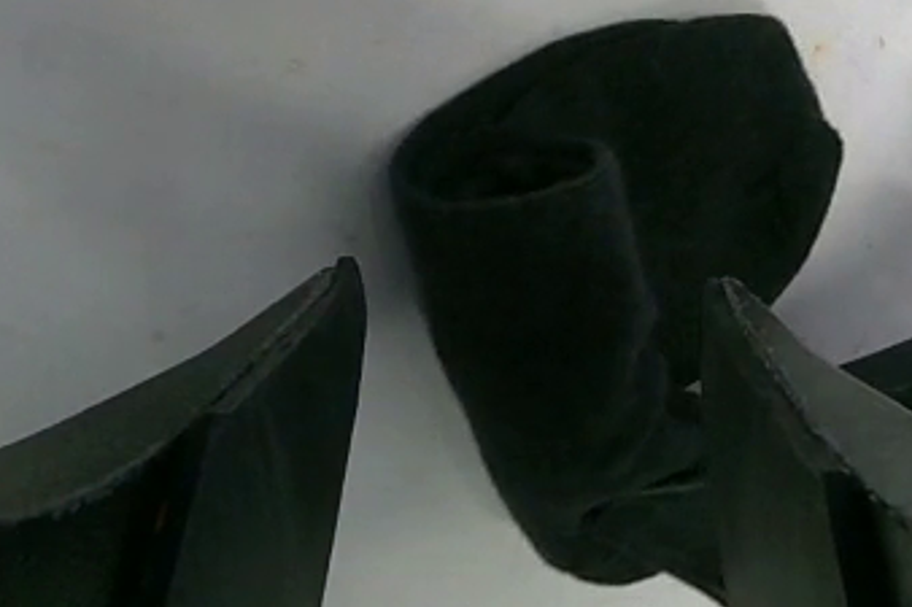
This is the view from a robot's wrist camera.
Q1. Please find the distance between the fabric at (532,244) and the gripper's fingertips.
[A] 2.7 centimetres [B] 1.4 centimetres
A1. [A]

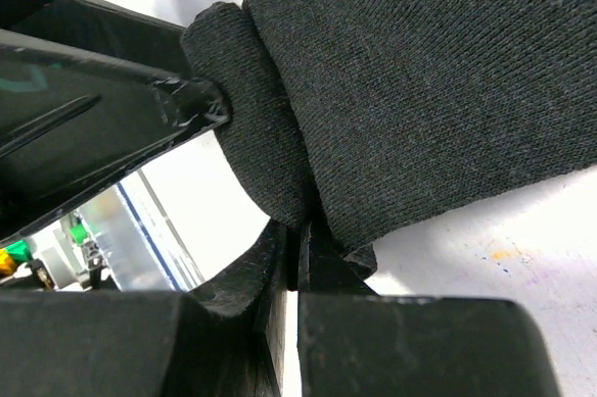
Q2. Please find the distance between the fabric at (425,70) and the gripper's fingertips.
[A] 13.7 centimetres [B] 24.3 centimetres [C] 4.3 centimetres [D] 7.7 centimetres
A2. [D]

